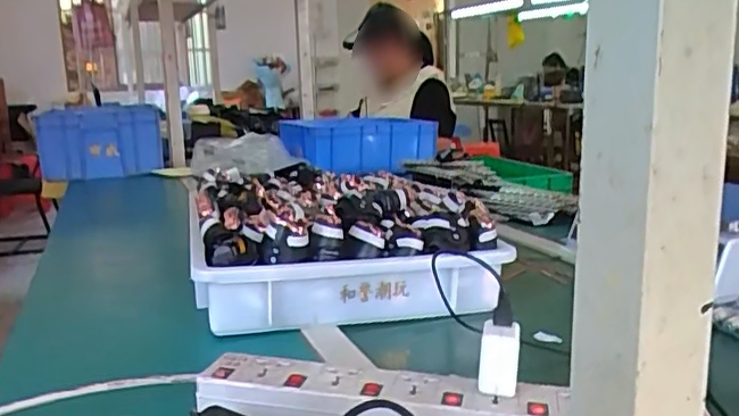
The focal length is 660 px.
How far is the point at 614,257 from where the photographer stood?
0.26 meters

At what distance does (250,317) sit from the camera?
0.76 metres

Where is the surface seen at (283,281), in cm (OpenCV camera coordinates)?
(-9.3, 7.9, 71.5)

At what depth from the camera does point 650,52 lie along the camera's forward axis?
0.23 metres

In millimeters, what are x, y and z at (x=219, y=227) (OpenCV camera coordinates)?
(-175, 23, 771)

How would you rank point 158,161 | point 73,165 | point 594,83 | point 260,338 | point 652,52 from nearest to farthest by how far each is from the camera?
point 652,52 → point 594,83 → point 260,338 → point 73,165 → point 158,161

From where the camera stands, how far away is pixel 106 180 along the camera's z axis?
2.29m

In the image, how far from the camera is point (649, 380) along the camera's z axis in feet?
0.85

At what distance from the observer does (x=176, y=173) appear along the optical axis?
7.438ft

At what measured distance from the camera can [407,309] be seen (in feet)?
2.56

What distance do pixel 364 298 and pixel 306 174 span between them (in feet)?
1.61

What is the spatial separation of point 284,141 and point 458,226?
1553mm

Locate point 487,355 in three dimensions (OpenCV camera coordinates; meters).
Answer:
(0.089, 0.112, 0.501)

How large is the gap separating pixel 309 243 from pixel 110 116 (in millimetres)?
1764

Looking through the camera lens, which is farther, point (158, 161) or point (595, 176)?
point (158, 161)

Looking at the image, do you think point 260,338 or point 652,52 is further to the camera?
point 260,338

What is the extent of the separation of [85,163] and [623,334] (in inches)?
90.84

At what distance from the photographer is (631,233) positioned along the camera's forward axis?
0.25 metres

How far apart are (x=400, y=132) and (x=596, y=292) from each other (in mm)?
1865

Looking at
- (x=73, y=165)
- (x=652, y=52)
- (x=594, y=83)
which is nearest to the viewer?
(x=652, y=52)

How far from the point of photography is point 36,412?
1.817 feet

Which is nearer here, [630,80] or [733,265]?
[630,80]

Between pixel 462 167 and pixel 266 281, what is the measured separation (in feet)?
3.15
